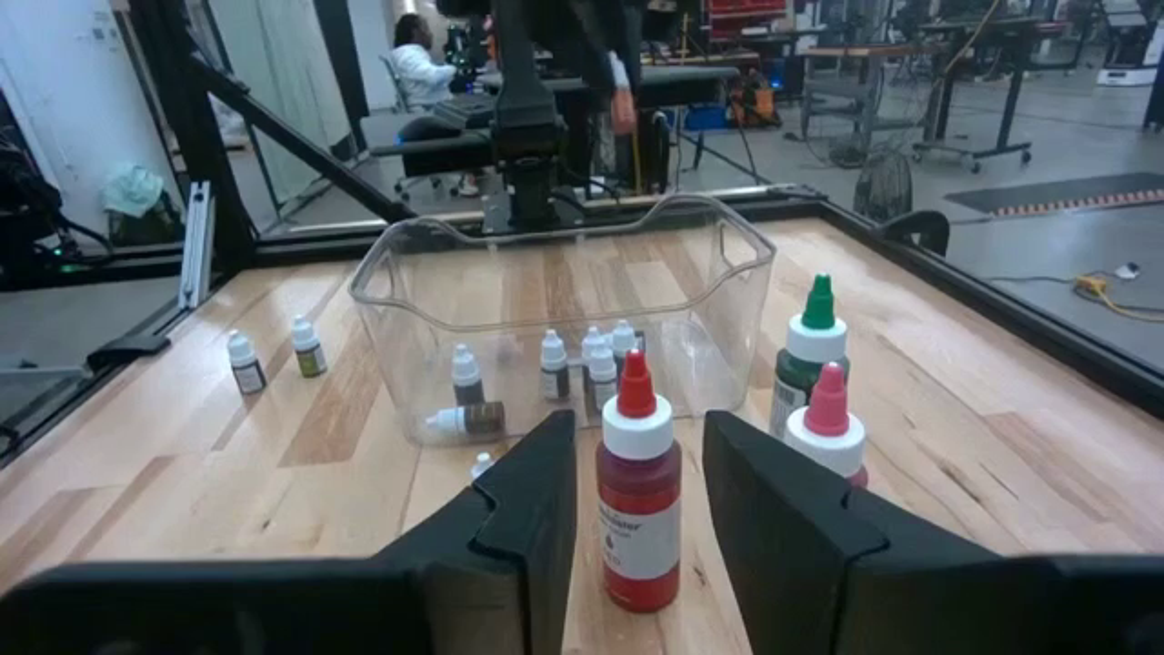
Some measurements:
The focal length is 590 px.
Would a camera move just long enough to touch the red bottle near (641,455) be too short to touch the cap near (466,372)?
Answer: Yes
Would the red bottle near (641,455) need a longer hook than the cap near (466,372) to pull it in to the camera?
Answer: No
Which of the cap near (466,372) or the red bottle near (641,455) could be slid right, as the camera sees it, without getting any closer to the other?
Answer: The red bottle
